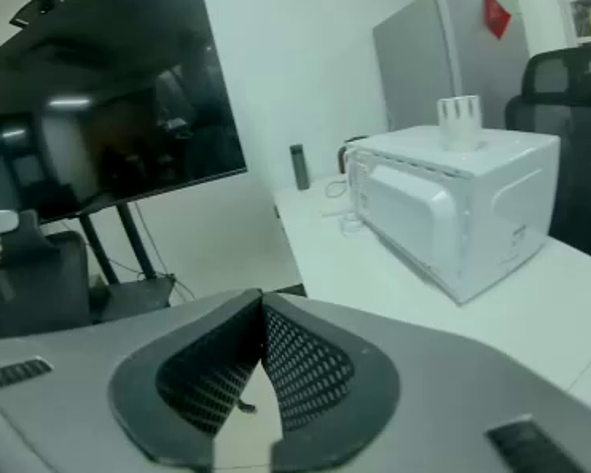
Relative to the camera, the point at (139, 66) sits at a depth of 46.3 centimeters.
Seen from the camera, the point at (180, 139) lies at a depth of 58.9 centimeters.
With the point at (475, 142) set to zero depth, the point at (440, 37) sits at 22.3 centimeters.
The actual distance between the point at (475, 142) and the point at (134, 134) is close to 83.7 centimeters.
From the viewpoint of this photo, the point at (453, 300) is 44.3 centimeters away.
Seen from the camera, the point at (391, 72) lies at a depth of 94.9 centimeters.
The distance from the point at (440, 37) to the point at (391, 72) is 36.7 centimeters.
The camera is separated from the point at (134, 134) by 55.4 centimeters.
